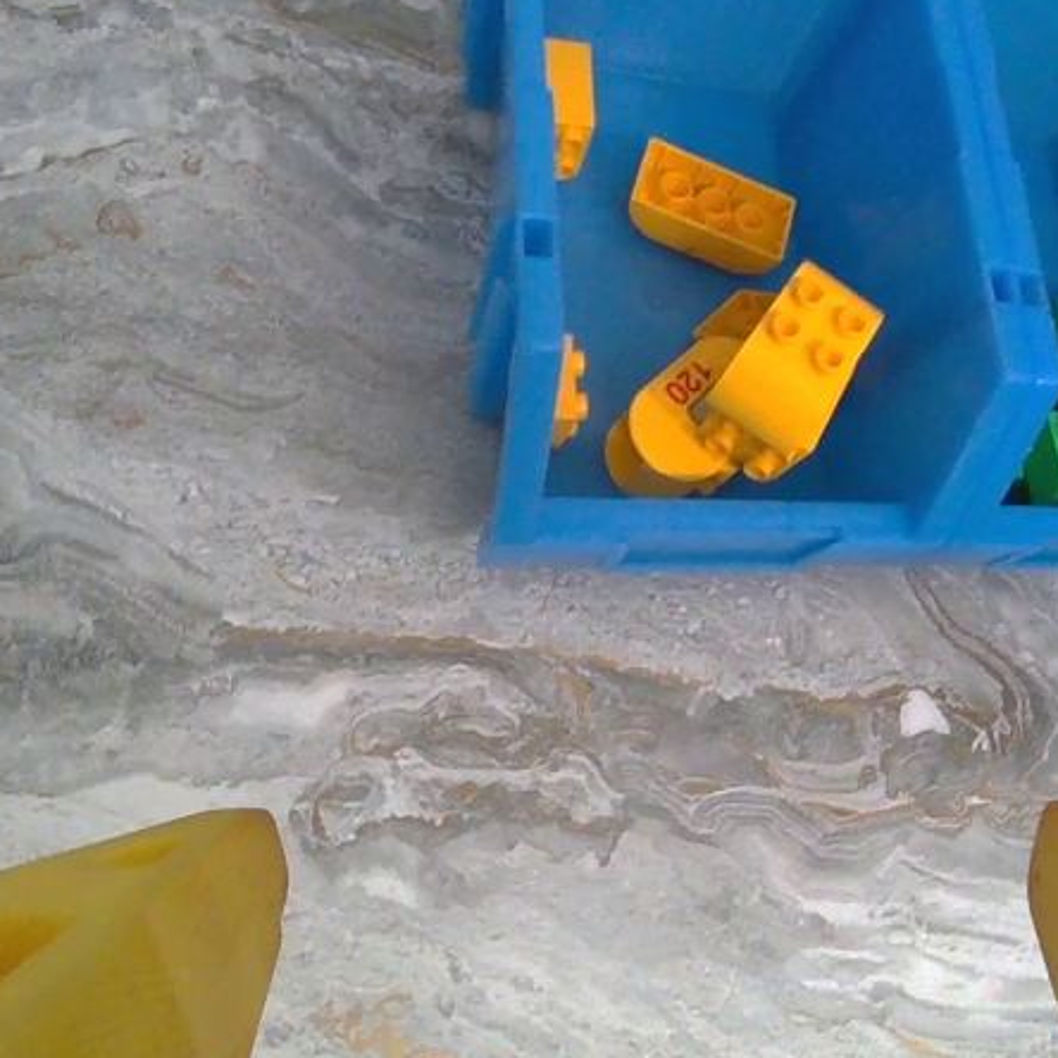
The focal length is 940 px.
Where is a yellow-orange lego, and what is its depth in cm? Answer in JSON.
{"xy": [701, 208], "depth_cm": 36.3}
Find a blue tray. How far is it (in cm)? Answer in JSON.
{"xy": [823, 75], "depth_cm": 36.3}
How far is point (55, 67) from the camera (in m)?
0.332
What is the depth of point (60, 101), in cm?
32.9
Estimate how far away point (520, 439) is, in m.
0.241
